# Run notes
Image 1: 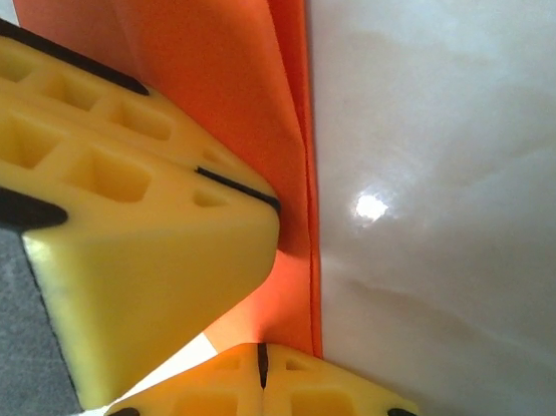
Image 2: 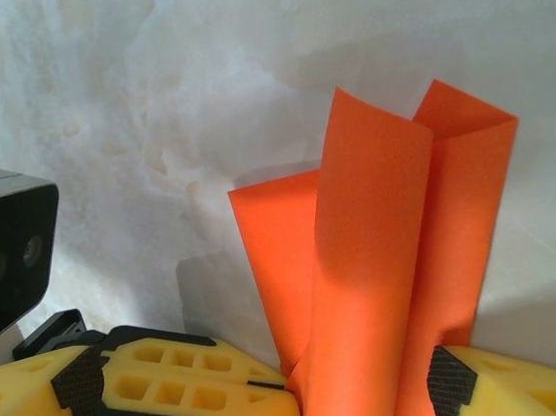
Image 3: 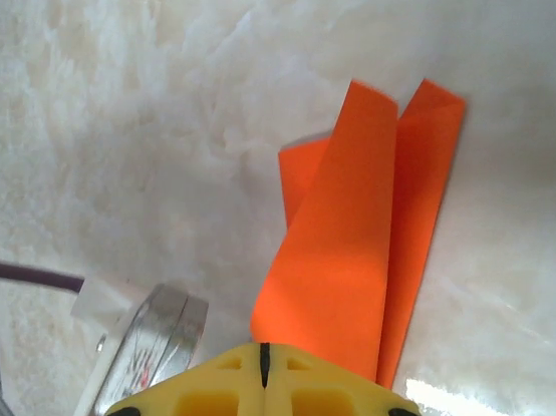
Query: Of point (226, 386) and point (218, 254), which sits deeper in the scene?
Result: Point (218, 254)
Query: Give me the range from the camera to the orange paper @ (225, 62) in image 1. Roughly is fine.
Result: 0.07 m
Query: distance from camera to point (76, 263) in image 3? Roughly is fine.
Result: 0.35 m
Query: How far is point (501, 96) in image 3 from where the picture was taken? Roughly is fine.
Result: 0.12 m
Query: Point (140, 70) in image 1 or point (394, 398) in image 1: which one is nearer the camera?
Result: Point (394, 398) in image 1
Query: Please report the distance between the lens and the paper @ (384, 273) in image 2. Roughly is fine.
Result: 0.08 m
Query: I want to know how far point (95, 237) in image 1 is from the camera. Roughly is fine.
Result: 0.04 m
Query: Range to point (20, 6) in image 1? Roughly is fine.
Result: 0.11 m
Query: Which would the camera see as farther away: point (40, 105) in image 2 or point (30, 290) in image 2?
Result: Point (40, 105) in image 2
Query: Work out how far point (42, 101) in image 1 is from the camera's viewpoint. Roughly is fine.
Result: 0.06 m
